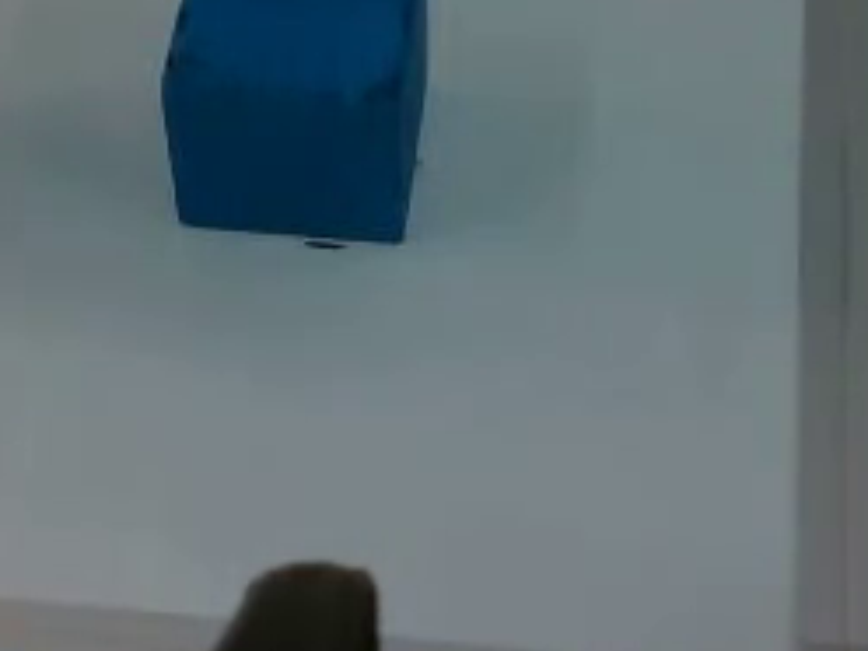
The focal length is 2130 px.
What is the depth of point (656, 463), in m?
0.430
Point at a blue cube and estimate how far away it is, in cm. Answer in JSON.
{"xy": [299, 54], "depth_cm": 43.2}
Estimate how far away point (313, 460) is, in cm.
43.1
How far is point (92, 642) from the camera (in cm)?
40.7
